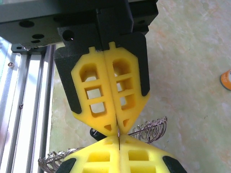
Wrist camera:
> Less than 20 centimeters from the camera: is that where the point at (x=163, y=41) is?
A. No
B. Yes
A
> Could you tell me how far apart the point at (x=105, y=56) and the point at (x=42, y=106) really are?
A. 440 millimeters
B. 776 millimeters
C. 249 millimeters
C
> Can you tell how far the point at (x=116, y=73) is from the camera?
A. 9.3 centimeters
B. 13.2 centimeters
A
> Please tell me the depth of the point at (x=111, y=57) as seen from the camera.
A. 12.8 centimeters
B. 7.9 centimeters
B
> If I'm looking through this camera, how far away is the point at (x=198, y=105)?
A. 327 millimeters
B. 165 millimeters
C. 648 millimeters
A
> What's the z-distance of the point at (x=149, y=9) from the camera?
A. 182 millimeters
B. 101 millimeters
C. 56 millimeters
B
